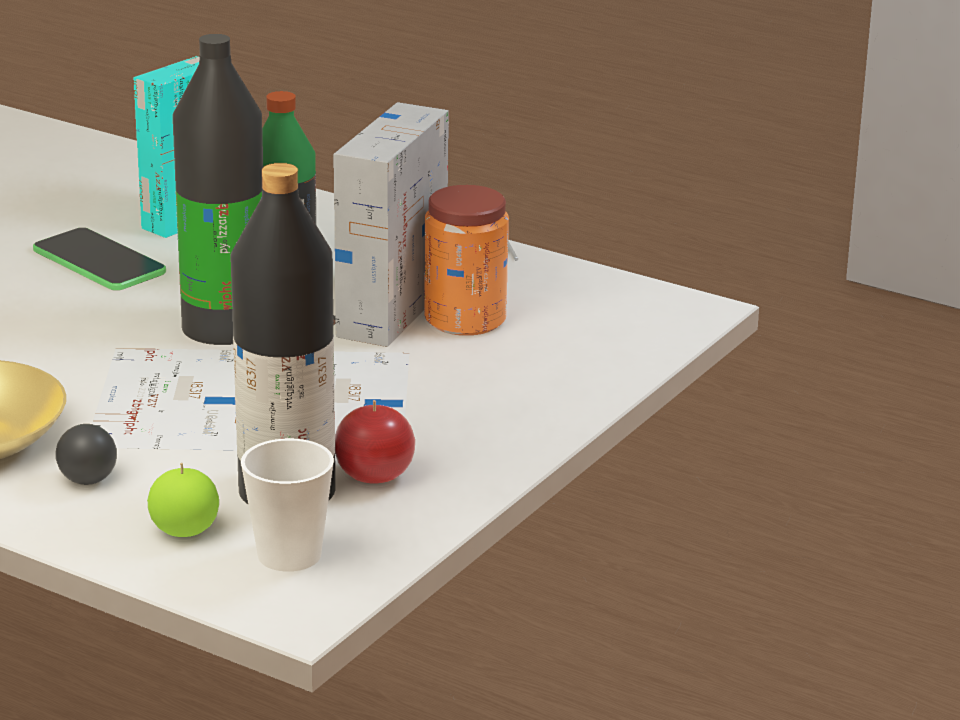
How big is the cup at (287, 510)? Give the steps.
Actual span ~ 11.4 cm
Edge pixels: (287, 439), (287, 571)
Span in pixels = 571 - 439 = 132 px
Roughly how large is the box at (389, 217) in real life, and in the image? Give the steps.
Actual span ~ 24.7 cm
Edge pixels: (388, 345), (391, 107)
Span in pixels = sqrt((391 - 388)**2 + (345 - 107)**2) = 238 px
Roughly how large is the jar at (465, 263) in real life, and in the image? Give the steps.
Actual span ~ 15.3 cm
Edge pixels: (465, 335), (467, 185)
Span in pixels = sqrt((467 - 465)**2 + (335 - 185)**2) = 150 px
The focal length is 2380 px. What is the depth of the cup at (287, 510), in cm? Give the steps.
Distance from the camera = focal length * actual span / span in pixels = 2380 * 11.4 / 132 = 205.5 cm
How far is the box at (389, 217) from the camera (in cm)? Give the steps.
Distance from the camera = focal length * actual span / span in pixels = 2380 * 24.7 / 238 = 247.0 cm
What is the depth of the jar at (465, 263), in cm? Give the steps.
Distance from the camera = focal length * actual span / span in pixels = 2380 * 15.3 / 150 = 242.8 cm
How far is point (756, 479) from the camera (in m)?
3.520
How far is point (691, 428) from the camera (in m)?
3.660
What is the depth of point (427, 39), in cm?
527.2
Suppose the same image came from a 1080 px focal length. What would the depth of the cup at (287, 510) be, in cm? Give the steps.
Distance from the camera = focal length * actual span / span in pixels = 1080 * 11.4 / 132 = 93.3 cm
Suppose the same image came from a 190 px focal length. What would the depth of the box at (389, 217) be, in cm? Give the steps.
Distance from the camera = focal length * actual span / span in pixels = 190 * 24.7 / 238 = 19.7 cm
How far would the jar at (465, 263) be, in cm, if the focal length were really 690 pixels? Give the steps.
Distance from the camera = focal length * actual span / span in pixels = 690 * 15.3 / 150 = 70.4 cm
